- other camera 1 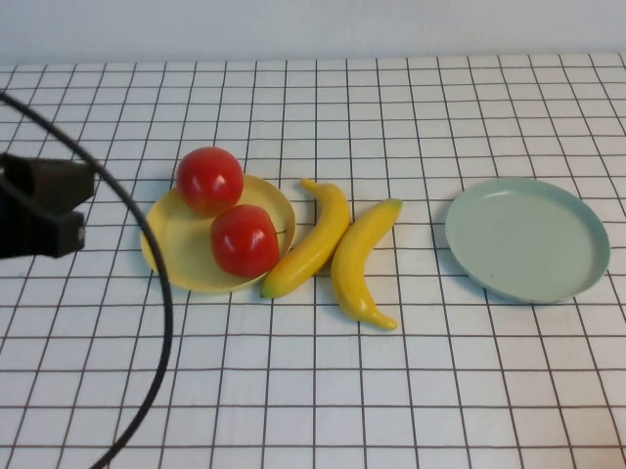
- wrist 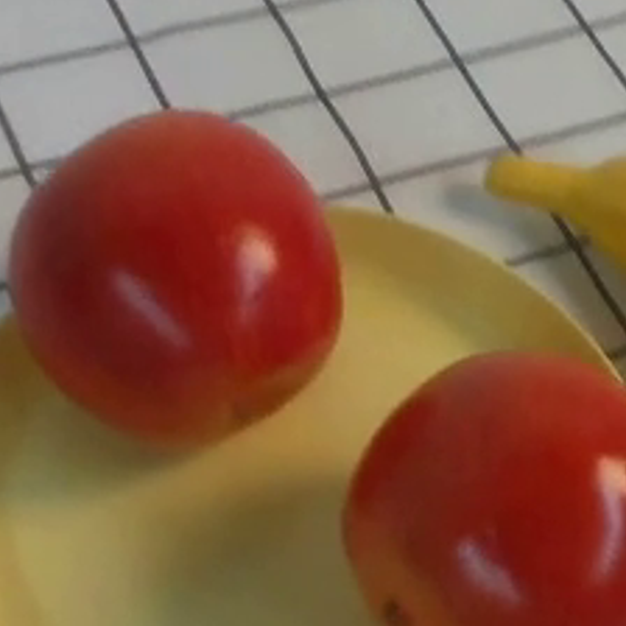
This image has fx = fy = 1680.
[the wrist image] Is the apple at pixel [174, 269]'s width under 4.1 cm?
nope
